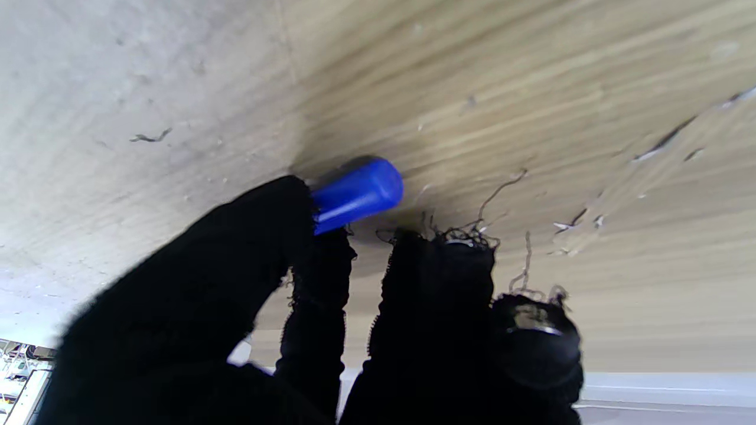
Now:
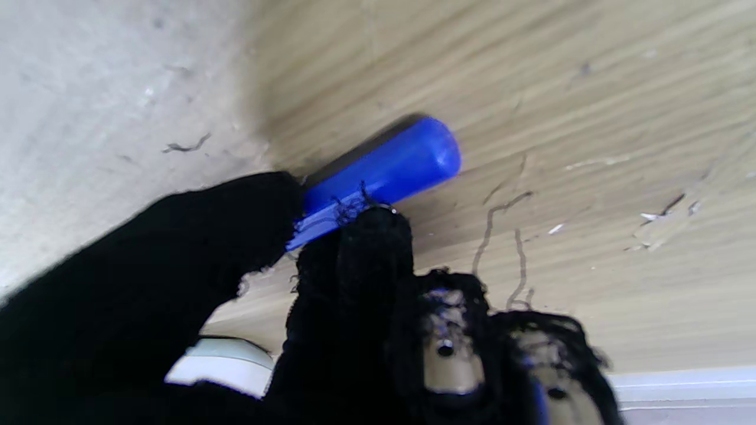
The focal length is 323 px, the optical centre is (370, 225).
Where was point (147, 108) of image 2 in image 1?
[116, 105]
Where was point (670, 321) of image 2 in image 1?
[612, 323]
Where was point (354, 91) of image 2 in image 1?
[285, 104]
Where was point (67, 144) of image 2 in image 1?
[51, 129]
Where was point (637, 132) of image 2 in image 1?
[529, 154]
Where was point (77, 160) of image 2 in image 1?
[60, 142]
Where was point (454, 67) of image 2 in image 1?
[363, 92]
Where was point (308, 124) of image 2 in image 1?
[251, 127]
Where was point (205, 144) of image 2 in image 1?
[166, 137]
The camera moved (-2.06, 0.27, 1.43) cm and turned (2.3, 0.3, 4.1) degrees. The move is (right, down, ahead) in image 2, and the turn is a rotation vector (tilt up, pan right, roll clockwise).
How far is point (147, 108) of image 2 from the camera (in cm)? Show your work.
In image 1: (116, 105)
Lens distortion: small
Without the rotation = (116, 105) rotated by (-2.3, -0.3, -4.1) degrees = (109, 137)
Shift in x = 109 − 147 = -38 px
Pixels from centre = 109 − 370 = -261 px
Depth = (focal length × move right − pixels from centre × move ahead) ÷ shift = (323 × (-2.06) − (-261) × 1.43) ÷ (-38) = (-665.38 − (-373.23)) ÷ (-38) = -292.15 ÷ (-38) = 7.7 cm
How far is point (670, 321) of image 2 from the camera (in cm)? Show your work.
In image 1: (612, 323)
Lens distortion: small
Without the rotation = (612, 323) rotated by (-2.3, -0.3, -4.1) degrees = (619, 319)
Shift in x = 619 − 670 = -51 px
Pixels from centre = 619 − 370 = 249 px
Depth = (focal length × move right − pixels from centre × move ahead) ÷ shift = (323 × (-2.06) − 249 × 1.43) ÷ (-51) = (-665.38 − 356.07) ÷ (-51) = -1021.45 ÷ (-51) = 20.0 cm
